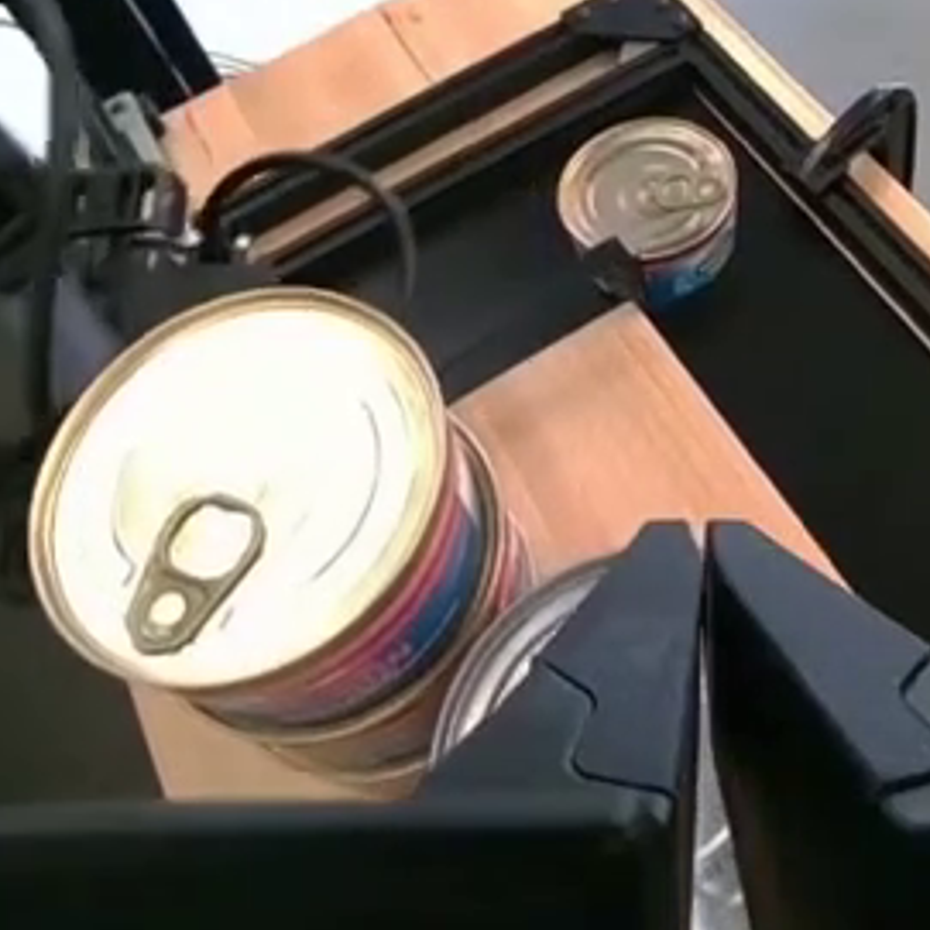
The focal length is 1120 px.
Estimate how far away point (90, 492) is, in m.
0.24
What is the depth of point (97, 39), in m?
0.82
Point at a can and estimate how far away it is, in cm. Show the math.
Location: (646, 180)
Opposite edges: (588, 143), (725, 258)
Span in pixels = √((725 − 588)² + (258 − 143)²) = 179 px
Actual span ≈ 9.1 cm
Depth = focal length × actual span ÷ span in pixels = 1120 × 9.1 ÷ 179 = 56.9 cm
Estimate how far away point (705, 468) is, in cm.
34.4
